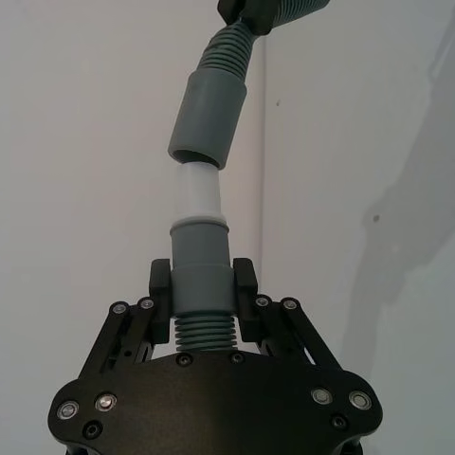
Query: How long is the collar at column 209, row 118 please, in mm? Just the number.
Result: 67
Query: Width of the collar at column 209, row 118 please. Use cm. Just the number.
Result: 2.7
